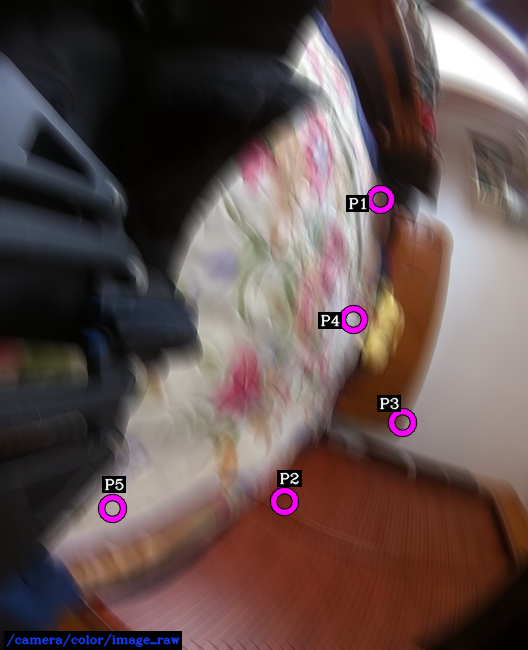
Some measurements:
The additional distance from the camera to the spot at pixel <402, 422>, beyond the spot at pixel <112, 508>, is 4.0ft.
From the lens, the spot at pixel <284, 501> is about 2.6ft away.
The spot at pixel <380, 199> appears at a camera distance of 3.7ft.
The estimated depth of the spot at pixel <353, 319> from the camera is 4.1ft.
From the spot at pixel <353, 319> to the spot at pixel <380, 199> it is 2.3ft.
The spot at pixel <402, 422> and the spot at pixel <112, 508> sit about 6.1ft from each other.
